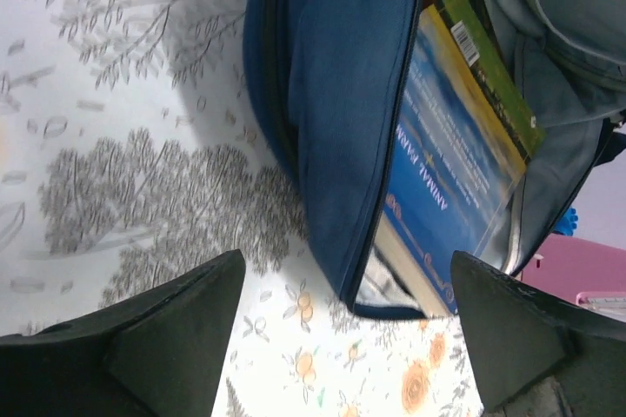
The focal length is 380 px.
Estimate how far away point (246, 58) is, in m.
0.186
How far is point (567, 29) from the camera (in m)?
0.301
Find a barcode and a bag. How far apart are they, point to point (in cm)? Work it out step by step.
Barcode: at (459, 30), depth ~ 27.6 cm
Bag: at (609, 62), depth ~ 30.0 cm
Offset across the image ~ 13.0 cm
Depth offset = 30.0 - 27.6 = 2.4 cm
Total distance = sqrt(offset across the image**2 + depth offset**2) = sqrt(13.0**2 + 2.4**2) = 13.2 cm
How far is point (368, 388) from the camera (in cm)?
25.8
